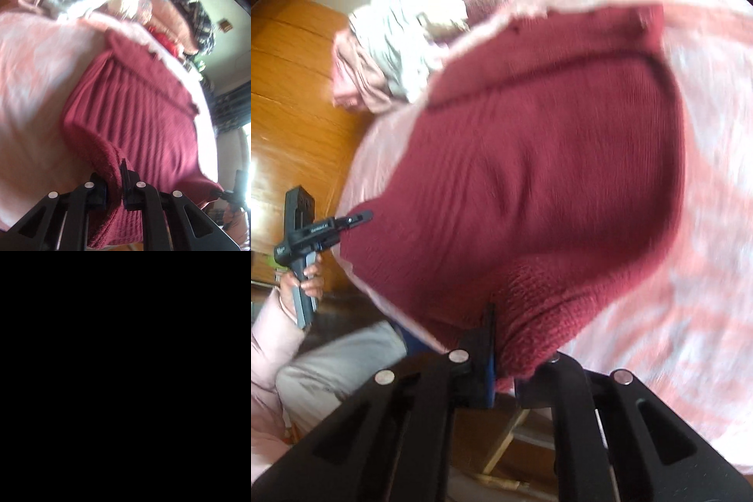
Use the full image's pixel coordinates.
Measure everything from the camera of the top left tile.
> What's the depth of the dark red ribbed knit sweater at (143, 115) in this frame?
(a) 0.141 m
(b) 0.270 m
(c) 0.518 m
(b) 0.270 m
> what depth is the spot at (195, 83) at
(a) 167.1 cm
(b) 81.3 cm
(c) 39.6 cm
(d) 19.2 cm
(b) 81.3 cm
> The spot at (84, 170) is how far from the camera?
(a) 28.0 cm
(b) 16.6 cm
(b) 16.6 cm
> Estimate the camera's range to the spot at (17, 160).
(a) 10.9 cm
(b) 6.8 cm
(a) 10.9 cm
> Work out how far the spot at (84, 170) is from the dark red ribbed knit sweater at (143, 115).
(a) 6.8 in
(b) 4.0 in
(a) 6.8 in
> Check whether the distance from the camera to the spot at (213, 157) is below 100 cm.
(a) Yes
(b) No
(a) Yes
